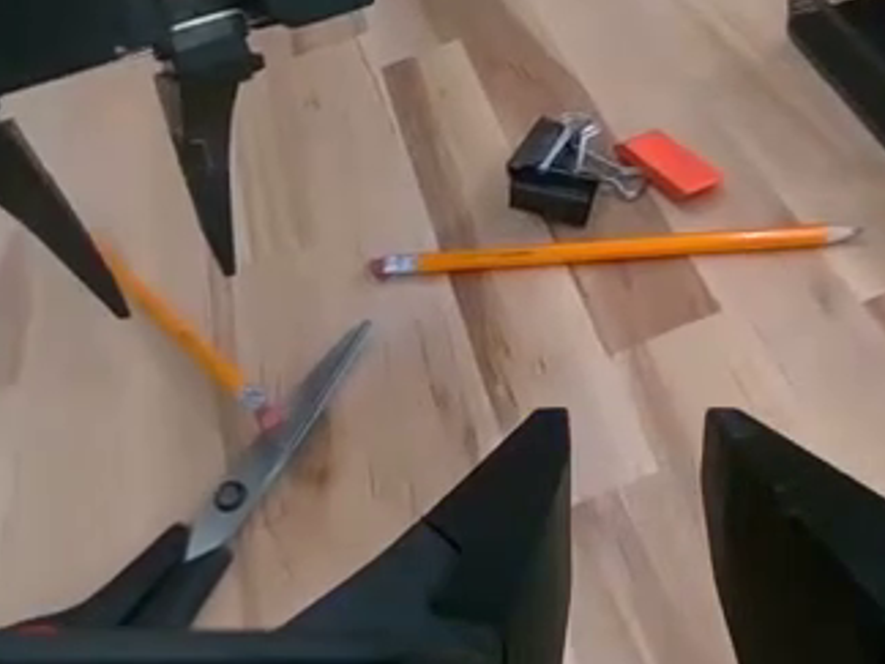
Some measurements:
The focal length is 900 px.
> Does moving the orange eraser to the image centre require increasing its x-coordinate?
no
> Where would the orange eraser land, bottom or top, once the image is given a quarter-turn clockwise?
bottom
